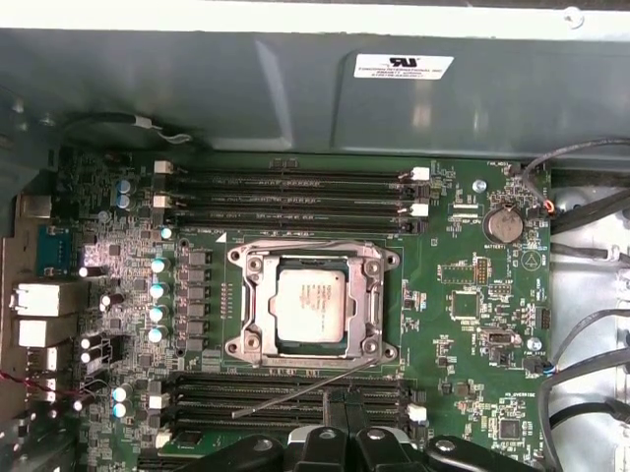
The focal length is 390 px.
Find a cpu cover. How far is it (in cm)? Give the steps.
Position in the image: (371, 308)
Opposite edges: (242, 302), (382, 306)
Size in the image = sqrt((382 - 242)^2 + (306 - 302)^2) = 140 px
Real size: about 8.3 cm
Distance = focal length * real size / size in the image = 390 * 8.3 / 140 = 23.1 cm
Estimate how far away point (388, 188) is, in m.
0.233
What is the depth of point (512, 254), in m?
0.235
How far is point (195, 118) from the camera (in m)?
0.189
